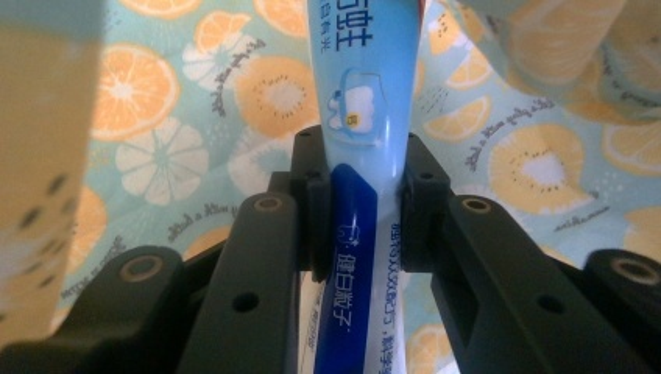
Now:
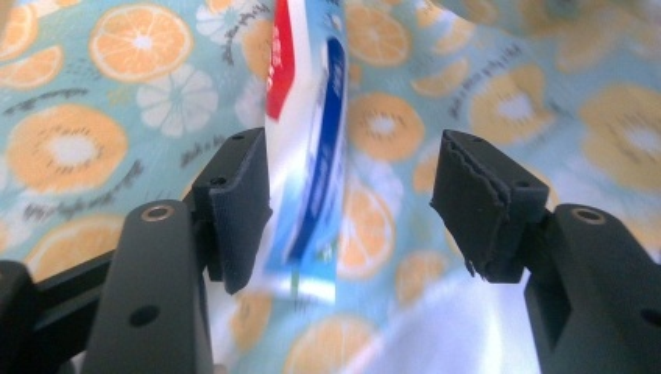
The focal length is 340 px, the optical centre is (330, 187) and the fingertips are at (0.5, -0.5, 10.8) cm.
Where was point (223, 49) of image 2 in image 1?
[213, 97]
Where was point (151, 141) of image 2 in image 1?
[134, 212]
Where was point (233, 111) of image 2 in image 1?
[225, 172]
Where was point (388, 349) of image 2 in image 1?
out of view
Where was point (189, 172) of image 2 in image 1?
[180, 244]
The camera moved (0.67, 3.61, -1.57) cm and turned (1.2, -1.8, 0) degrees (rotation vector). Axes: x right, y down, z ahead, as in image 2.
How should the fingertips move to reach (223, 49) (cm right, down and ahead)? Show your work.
Match in image 1: (213, 97)
Lens distortion: small
Without the rotation = (213, 97) rotated by (-1.2, 1.8, 0) degrees = (225, 105)
Parallax in y = 105 - 49 = 56 px
Pixels from centre = 105 - 187 = -82 px
Depth = (focal length · move down - pixels from centre · move ahead) / parallax = (340 · 3.61 - (-82) · (-1.57)) / 56 = (1227.4 - 128.74) / 56 = 1098.66 / 56 = 19.6 cm
Right of the camera = (x - centre x) · depth / focal length = (223 - 330) · 19.6 / 340 = -6.2 cm
Down from the camera = (y - centre y) · depth / focal length = (49 - 187) · 19.6 / 340 = -8.0 cm
From the fingertips = (right, down, depth) - fingertips = (-6.2, -8.0, 19.6) - (0.5, -0.5, 10.8) = (-6.7, -7.5, 8.8) cm
Between the fingers? no
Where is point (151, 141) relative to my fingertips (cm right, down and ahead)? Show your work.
Match in image 1: (134, 212)
Lens distortion: small
Without the rotation = (134, 212) rotated by (-1.2, 1.8, 0) degrees = (148, 219)
Parallax in y = 219 - 141 = 78 px
Pixels from centre = 219 - 187 = 32 px
Depth = (focal length · move down - pixels from centre · move ahead) / parallax = (340 · 3.61 - 32 · (-1.57)) / 78 = (1227.4 - (-50.24)) / 78 = 1277.64 / 78 = 16.4 cm
Right of the camera = (x - centre x) · depth / focal length = (151 - 330) · 16.4 / 340 = -8.6 cm
Down from the camera = (y - centre y) · depth / focal length = (141 - 187) · 16.4 / 340 = -2.2 cm
From the fingertips = (right, down, depth) - fingertips = (-8.6, -2.2, 16.4) - (0.5, -0.5, 10.8) = (-9.1, -1.7, 5.6) cm
Between the fingers? no
